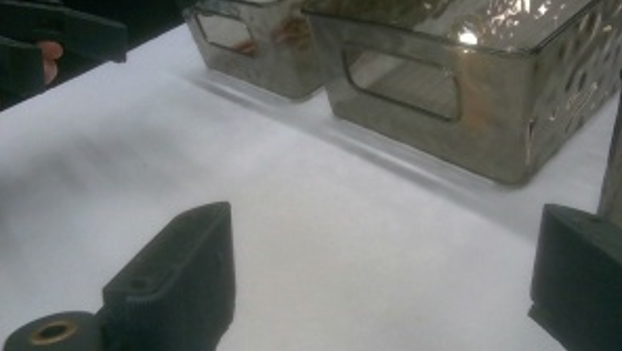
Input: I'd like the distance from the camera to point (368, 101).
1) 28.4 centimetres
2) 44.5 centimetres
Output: 1
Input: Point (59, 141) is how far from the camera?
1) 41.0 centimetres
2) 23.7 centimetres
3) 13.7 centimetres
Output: 1
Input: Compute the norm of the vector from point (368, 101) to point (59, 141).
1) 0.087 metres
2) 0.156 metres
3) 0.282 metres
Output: 3
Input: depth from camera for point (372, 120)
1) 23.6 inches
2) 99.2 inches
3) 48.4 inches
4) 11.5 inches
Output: 4
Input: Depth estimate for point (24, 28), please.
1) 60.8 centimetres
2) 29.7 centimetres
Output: 2
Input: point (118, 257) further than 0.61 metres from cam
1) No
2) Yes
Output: 1
